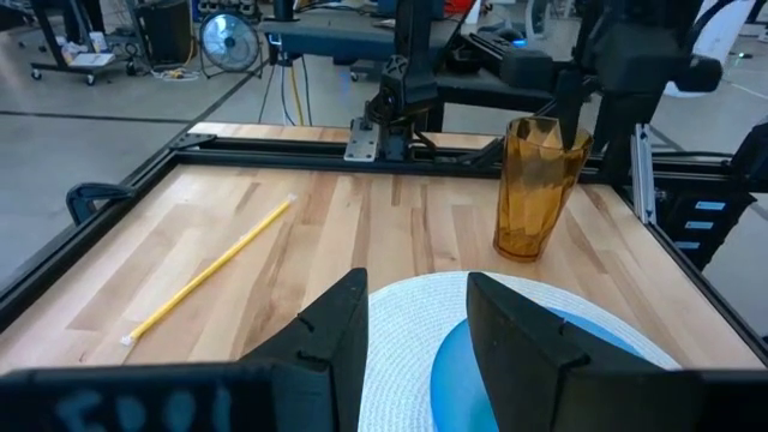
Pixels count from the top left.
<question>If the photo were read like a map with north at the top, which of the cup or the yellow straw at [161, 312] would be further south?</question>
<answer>the yellow straw</answer>
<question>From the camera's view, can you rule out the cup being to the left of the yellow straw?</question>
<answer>yes</answer>
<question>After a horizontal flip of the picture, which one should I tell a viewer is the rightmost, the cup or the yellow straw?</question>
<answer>the yellow straw</answer>
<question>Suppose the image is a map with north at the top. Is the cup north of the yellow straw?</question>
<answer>yes</answer>
